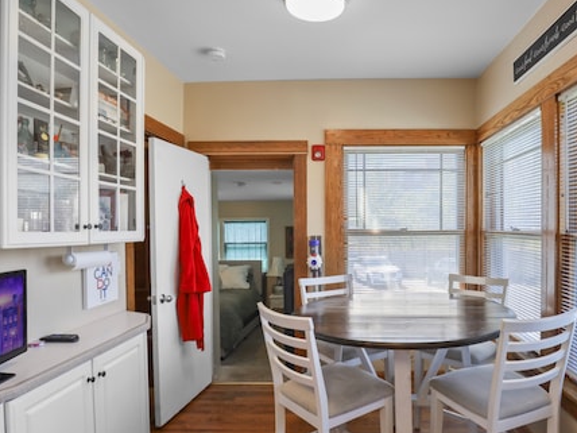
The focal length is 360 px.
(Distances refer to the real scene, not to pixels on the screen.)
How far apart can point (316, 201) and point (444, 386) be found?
1.87 m

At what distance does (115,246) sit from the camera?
2.44 meters

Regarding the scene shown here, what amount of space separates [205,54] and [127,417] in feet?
7.80

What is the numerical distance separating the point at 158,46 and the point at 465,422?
337cm

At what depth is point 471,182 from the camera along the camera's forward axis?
2986 millimetres

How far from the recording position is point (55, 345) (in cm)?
174

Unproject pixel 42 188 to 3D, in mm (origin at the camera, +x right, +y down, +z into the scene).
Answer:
(-978, -106, 1646)

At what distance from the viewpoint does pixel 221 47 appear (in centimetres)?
271

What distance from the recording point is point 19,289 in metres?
1.60

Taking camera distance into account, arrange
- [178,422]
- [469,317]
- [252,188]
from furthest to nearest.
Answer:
[252,188] → [178,422] → [469,317]

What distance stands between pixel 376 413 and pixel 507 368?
1.44 metres

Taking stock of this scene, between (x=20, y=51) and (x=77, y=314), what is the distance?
1.25m

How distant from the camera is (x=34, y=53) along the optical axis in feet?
5.37

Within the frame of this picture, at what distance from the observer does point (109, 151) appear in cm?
208

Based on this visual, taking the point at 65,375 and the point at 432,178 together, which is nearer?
the point at 65,375

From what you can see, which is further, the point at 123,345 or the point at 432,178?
the point at 432,178

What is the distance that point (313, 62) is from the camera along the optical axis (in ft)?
9.40

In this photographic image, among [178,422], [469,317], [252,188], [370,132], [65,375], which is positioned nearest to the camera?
[65,375]

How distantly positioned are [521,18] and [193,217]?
259 centimetres

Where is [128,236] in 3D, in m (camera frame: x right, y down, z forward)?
(-0.87, 0.12, 2.18)

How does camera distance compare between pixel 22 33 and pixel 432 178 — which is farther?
pixel 432 178

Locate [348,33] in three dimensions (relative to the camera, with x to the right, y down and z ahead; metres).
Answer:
(0.41, -1.19, 2.39)

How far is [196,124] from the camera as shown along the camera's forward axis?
3381 millimetres
